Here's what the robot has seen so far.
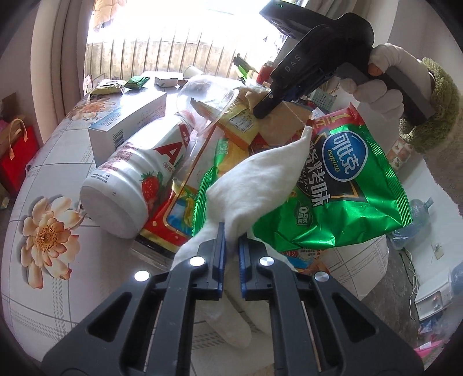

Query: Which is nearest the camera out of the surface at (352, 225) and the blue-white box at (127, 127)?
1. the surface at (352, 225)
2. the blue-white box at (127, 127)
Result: 1
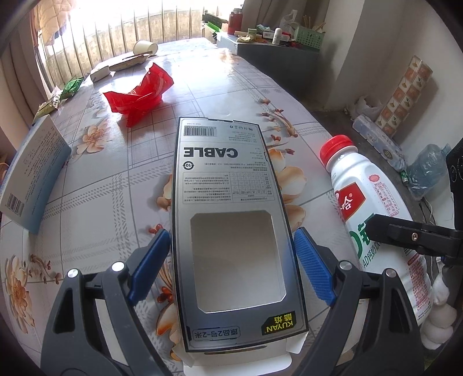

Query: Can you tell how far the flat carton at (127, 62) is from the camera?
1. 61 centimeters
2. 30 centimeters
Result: 2
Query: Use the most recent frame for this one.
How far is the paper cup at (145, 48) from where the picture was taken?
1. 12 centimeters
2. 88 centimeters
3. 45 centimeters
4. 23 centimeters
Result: 3
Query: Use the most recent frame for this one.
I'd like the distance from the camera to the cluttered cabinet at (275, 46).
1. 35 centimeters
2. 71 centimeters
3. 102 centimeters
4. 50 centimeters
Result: 2
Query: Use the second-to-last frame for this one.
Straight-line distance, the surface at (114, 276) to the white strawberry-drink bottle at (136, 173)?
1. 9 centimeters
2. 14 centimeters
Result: 1
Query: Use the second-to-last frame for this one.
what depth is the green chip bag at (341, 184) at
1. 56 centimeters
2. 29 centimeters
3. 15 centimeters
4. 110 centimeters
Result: 3
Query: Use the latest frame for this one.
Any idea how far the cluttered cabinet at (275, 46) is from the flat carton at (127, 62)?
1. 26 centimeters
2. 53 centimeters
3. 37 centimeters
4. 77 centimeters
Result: 4
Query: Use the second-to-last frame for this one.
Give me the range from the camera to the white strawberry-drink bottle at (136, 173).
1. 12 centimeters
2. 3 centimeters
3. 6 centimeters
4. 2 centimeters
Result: 1
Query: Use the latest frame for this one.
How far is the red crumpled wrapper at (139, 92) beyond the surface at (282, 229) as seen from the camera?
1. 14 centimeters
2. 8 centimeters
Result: 2
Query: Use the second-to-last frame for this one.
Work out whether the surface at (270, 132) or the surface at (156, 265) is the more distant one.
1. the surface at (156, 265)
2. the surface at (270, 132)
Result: 2
